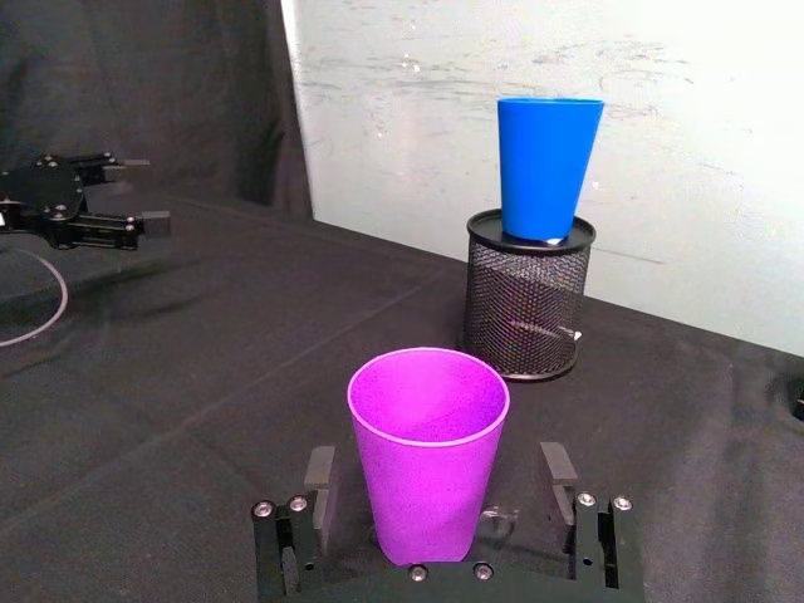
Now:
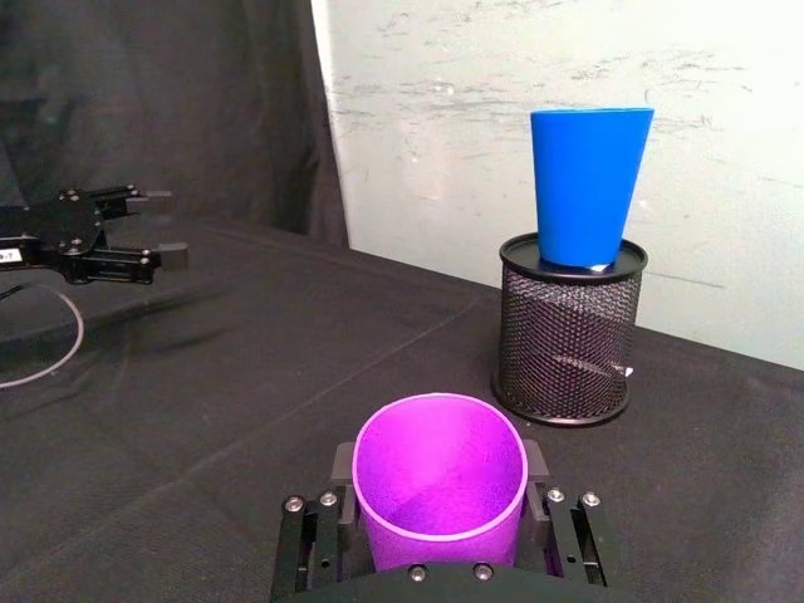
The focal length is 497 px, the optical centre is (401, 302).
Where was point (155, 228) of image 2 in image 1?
[115, 195]
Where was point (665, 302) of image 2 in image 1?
[610, 274]
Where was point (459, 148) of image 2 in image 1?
[424, 125]
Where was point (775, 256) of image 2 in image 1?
[708, 236]
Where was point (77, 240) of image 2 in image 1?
[61, 206]
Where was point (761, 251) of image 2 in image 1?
[697, 231]
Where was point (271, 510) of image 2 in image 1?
[264, 454]
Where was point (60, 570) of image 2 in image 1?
[74, 507]
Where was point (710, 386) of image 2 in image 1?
[646, 347]
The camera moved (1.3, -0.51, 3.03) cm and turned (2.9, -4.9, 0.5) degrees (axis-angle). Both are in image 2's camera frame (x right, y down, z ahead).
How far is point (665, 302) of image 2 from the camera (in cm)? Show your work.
Match in image 1: (610, 274)
Lens distortion: small
Without the rotation = (610, 274) rotated by (-2.9, 4.9, -0.5) degrees = (661, 296)
Shift in y = 296 - 302 = -6 px, too small to triangulate
Depth by eye ≈ 65.7 cm
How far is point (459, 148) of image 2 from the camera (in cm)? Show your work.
Match in image 1: (424, 125)
Lens distortion: small
Without the rotation = (424, 125) rotated by (-2.9, 4.9, -0.5) degrees = (465, 151)
Shift in x = 465 - 459 = 6 px, too small to triangulate
Depth by eye ≈ 81.7 cm
